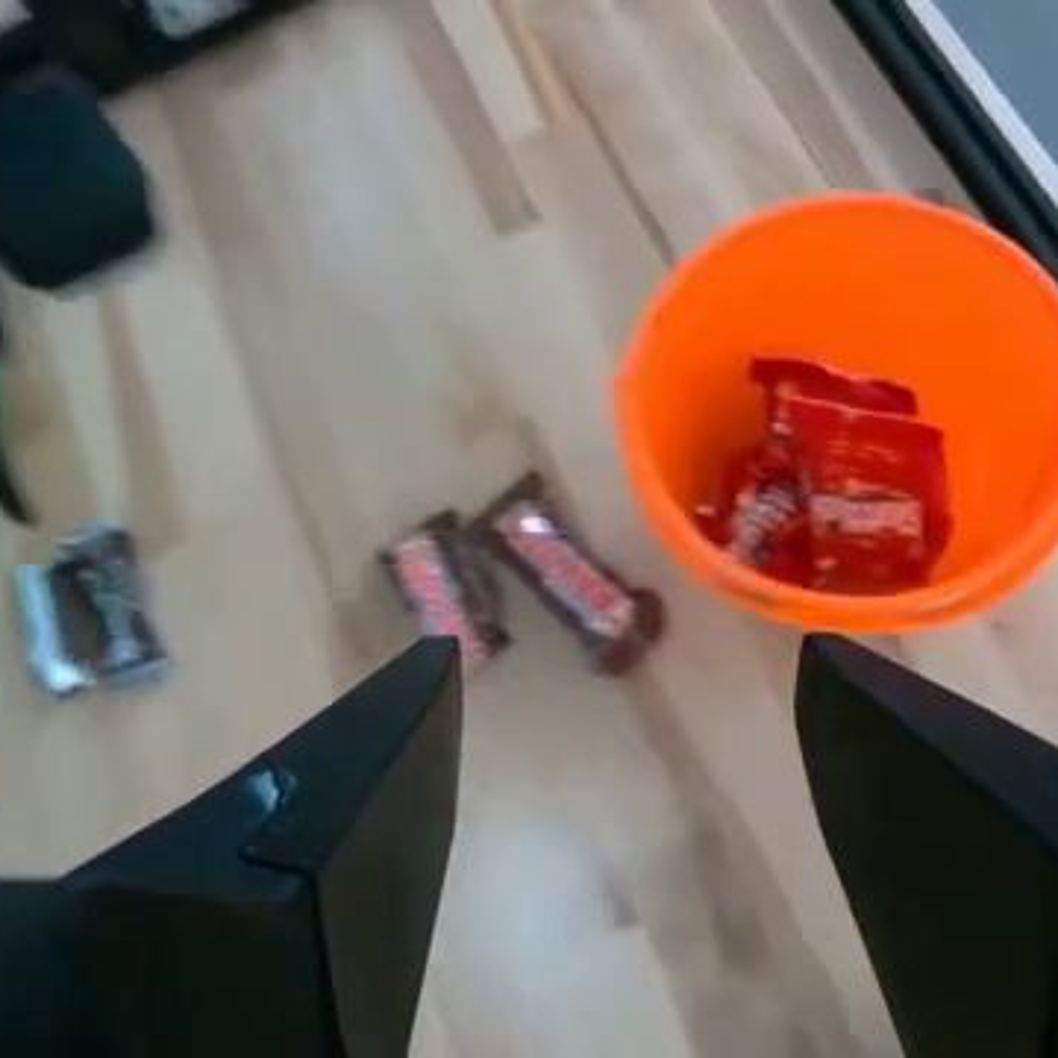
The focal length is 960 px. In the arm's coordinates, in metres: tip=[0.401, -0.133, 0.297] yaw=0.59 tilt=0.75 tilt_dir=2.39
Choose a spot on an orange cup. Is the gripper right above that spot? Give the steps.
Orange cup: pixel (965, 310)
Spot straight below the gripper: (745, 834)
Gap right in the picture ≈ 0.090 m
Gap up in the picture ≈ 0.171 m
Picture right, in the arm's axes = (cos(yaw), sin(yaw)) = (cos(0.59), sin(0.59)) = (0.831, 0.556)
Picture up, in the arm's axes = (-sin(yaw), cos(yaw)) = (-0.556, 0.831)
Move = gap right × picture right + gap up × picture up = 0.090 × (0.831, 0.556) + 0.171 × (-0.556, 0.831) = (-0.020, 0.192) m
New position = tip + move = (0.401, -0.133) + (-0.020, 0.192) = (0.381, 0.059) m
Distance to move = √((-0.020)² + 0.192²) = 0.193 m
Lined up (within 0.02 m)? 0.193 ≥ 0.02, so no
